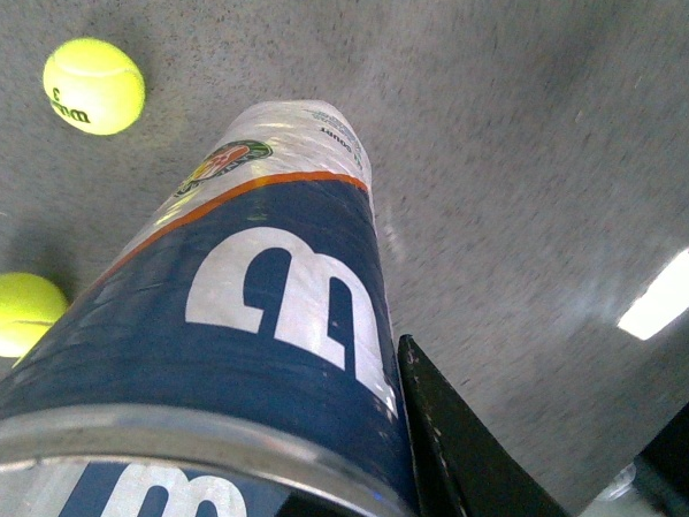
The camera sees the spot at pixel (397, 5) at a depth of 13.9 inches.
The direct distance between the spot at pixel (595, 465) and the spot at pixel (368, 78) works out to 13.6 inches.
From where the picture was taken, the spot at pixel (192, 337) is about 2.5 inches away.
Of the two, the spot at pixel (641, 63) and the spot at pixel (8, 360), the farther is the spot at pixel (8, 360).
